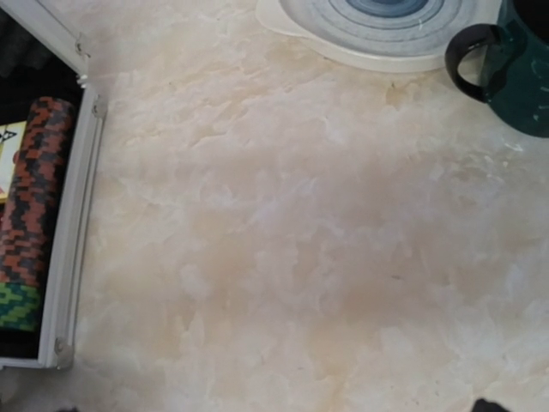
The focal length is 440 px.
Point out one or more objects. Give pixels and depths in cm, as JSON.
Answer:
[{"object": "dark mug", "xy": [515, 77], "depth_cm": 23.8}]

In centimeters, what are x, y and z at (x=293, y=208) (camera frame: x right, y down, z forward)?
(1.5, 0.1, 28.2)

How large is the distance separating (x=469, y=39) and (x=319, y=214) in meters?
0.14

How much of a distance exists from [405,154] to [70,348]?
256 millimetres

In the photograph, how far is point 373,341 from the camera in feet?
0.80

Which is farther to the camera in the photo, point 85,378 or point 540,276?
point 85,378

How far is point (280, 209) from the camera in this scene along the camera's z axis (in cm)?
28.2

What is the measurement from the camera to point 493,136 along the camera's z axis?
0.911 ft

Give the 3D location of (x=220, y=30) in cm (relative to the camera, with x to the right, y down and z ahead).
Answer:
(-4.2, -14.8, 35.1)

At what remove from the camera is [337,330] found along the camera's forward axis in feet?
0.81

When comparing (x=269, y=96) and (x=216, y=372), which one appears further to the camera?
(x=269, y=96)

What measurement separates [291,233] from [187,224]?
0.07 metres

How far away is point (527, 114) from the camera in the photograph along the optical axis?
257 millimetres

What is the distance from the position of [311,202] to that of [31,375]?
224mm

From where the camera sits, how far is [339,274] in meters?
0.26

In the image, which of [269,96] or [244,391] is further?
[269,96]

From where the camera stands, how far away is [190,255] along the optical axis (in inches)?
11.05

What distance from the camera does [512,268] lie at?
24.4 centimetres
